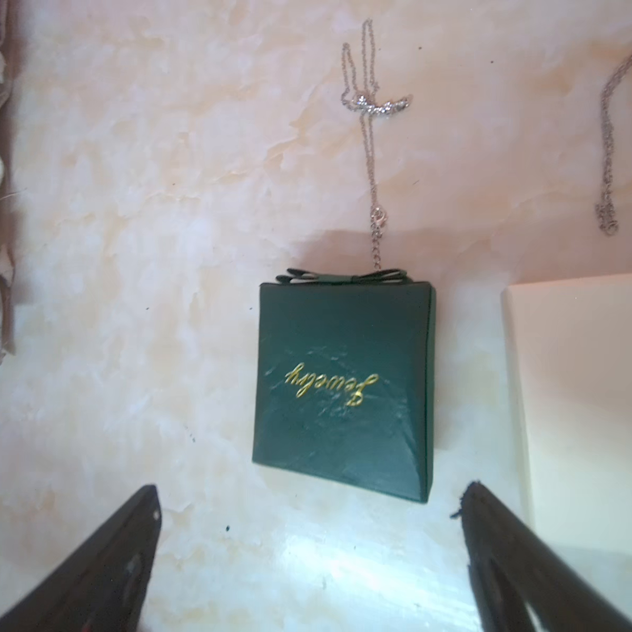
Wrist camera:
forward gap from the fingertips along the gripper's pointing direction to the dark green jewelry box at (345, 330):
0.077 m.
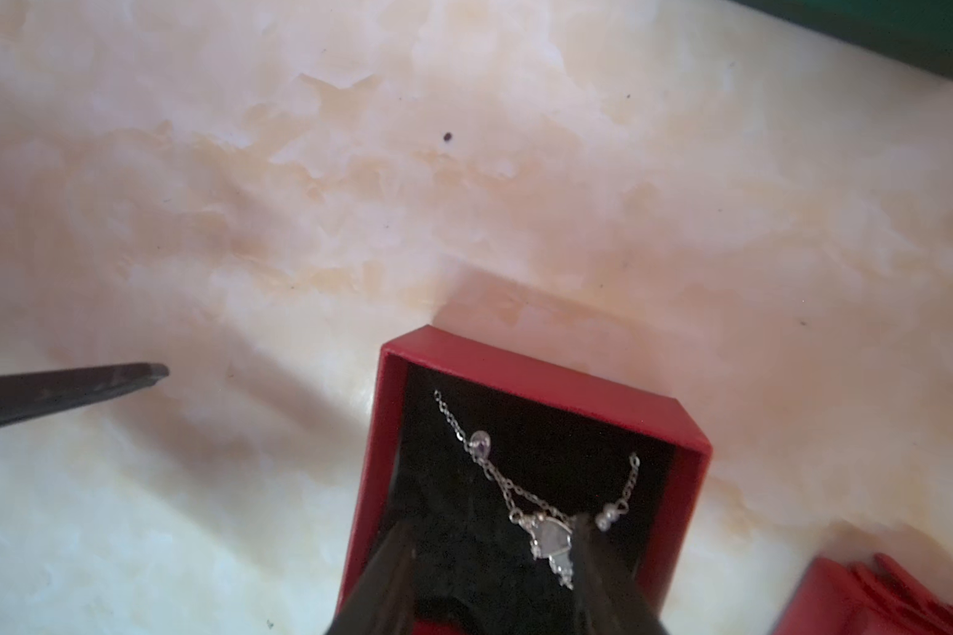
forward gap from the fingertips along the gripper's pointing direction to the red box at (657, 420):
0.020 m.
